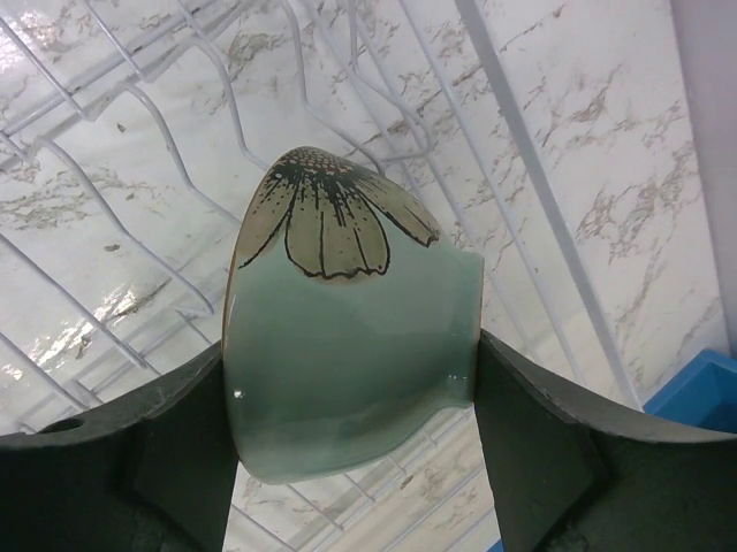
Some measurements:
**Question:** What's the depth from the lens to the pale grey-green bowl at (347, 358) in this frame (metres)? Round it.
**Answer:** 0.11 metres

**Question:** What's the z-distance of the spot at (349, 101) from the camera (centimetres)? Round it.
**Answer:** 25 centimetres

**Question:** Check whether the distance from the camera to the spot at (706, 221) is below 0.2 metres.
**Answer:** no

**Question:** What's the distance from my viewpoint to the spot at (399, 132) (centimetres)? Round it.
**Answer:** 27 centimetres

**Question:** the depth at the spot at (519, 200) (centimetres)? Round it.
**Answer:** 31 centimetres

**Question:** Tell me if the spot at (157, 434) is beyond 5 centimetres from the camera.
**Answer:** yes

